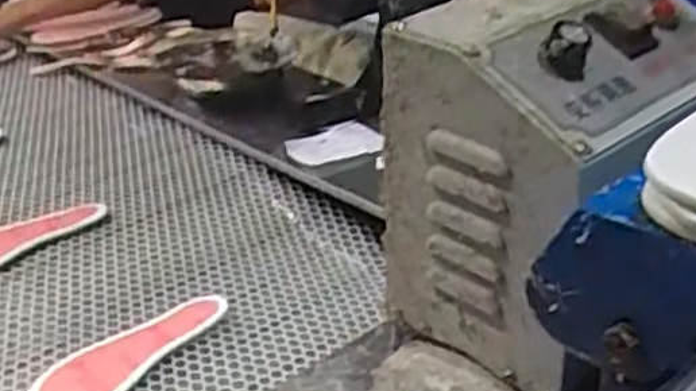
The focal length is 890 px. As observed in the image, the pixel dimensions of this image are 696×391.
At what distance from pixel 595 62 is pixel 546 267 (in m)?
0.139

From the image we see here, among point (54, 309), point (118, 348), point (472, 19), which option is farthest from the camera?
point (54, 309)

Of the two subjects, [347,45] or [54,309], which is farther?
[347,45]

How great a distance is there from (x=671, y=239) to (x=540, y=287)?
2.95 inches

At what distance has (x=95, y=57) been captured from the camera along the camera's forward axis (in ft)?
4.848

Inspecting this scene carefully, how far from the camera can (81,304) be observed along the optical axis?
3.363ft

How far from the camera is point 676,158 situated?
0.351m

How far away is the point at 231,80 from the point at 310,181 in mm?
249

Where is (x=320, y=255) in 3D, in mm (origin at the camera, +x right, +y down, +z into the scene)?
(-33, 72, 1075)

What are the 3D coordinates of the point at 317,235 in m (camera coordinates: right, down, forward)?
(-0.037, 0.049, 1.099)

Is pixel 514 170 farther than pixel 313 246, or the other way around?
pixel 313 246

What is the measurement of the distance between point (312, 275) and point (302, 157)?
18.7cm

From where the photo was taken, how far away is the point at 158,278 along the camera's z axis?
1053 mm

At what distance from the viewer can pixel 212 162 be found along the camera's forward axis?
4.088 ft

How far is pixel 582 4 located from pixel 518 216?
0.469 ft

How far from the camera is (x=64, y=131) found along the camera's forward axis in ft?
4.349

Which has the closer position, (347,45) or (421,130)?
(421,130)

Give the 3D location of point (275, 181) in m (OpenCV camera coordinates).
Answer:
(-0.097, -0.019, 1.191)

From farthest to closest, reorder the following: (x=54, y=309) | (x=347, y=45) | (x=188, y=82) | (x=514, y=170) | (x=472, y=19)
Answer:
(x=347, y=45) → (x=188, y=82) → (x=54, y=309) → (x=472, y=19) → (x=514, y=170)

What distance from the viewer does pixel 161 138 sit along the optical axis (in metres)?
1.300

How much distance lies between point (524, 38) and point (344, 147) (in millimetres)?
667

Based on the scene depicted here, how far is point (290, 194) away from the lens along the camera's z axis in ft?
3.832

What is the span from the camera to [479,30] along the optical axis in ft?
1.682
